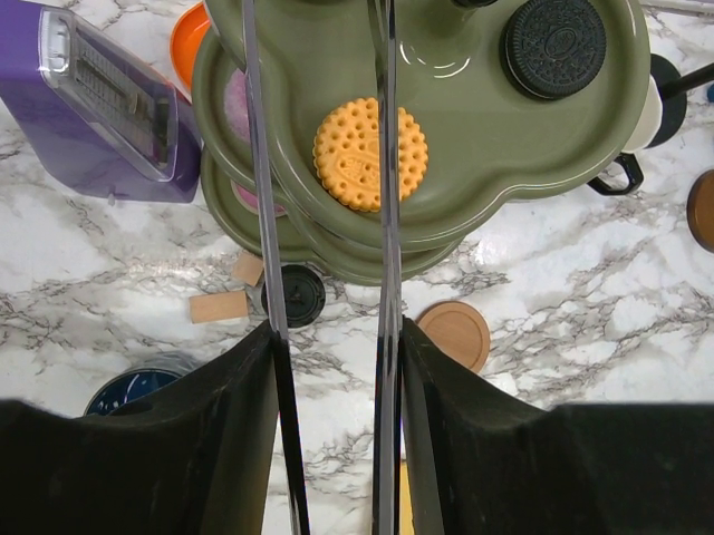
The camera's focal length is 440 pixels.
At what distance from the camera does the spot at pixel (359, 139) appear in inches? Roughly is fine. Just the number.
7

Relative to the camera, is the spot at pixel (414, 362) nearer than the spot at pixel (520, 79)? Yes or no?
Yes

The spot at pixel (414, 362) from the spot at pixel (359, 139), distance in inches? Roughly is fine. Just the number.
4

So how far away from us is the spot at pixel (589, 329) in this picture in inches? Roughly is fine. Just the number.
20

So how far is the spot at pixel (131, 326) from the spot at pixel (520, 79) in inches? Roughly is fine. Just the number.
15

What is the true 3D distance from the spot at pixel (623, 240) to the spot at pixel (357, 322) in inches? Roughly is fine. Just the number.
13

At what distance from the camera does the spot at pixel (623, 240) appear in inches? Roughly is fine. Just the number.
20

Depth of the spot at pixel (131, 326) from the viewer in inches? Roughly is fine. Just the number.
16

